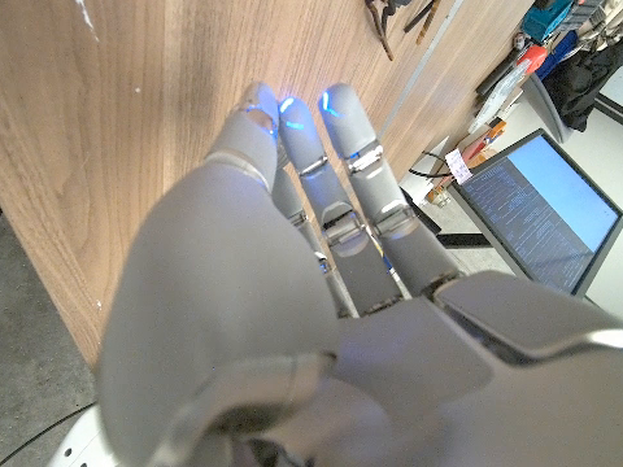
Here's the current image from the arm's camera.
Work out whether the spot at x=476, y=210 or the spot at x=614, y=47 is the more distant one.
Comparing the spot at x=476, y=210 with the spot at x=614, y=47, the object at greater depth is the spot at x=614, y=47.
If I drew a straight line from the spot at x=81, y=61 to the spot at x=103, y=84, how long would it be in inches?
The real-world distance between the spot at x=81, y=61 and the spot at x=103, y=84 is approximately 0.6 in.
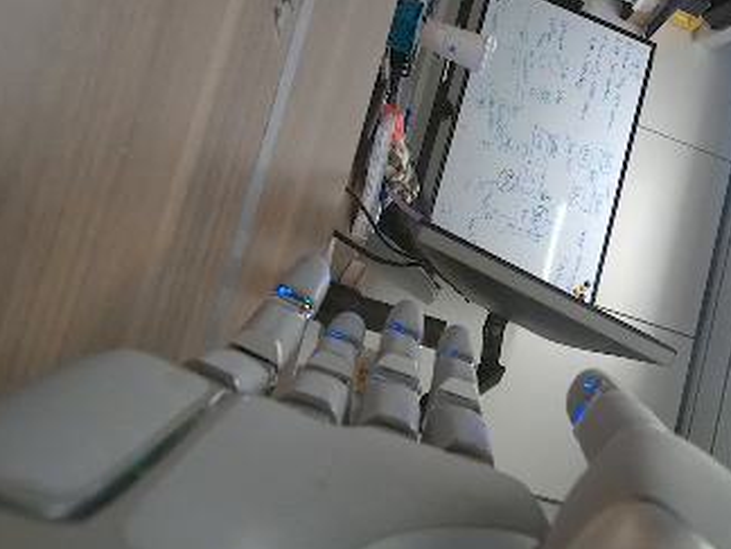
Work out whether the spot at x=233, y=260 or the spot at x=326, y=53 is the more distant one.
Comparing the spot at x=233, y=260 with the spot at x=326, y=53, the object at greater depth is the spot at x=326, y=53.
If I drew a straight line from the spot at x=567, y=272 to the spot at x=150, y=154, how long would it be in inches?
The real-world distance between the spot at x=567, y=272 and the spot at x=150, y=154 is approximately 80.8 in.
